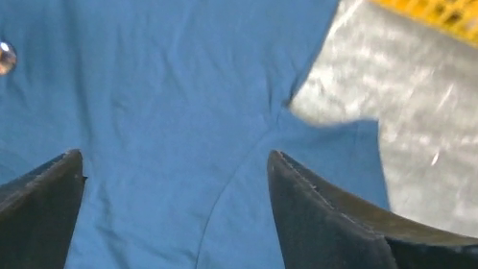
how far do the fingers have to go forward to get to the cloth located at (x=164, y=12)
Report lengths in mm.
Something like 276 mm.
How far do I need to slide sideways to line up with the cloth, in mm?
23 mm to the left to line up with the cloth.
